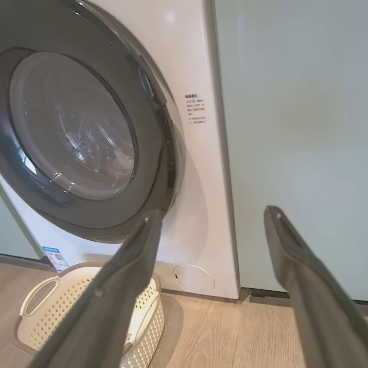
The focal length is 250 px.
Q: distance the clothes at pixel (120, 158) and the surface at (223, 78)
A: about 0.257 m
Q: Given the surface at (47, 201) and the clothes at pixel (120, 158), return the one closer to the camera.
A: the clothes at pixel (120, 158)
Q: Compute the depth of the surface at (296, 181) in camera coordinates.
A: about 0.401 m
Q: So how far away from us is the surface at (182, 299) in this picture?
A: about 0.683 m
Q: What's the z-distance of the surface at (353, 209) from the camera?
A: about 0.392 m
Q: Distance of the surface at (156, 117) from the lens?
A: about 0.382 m
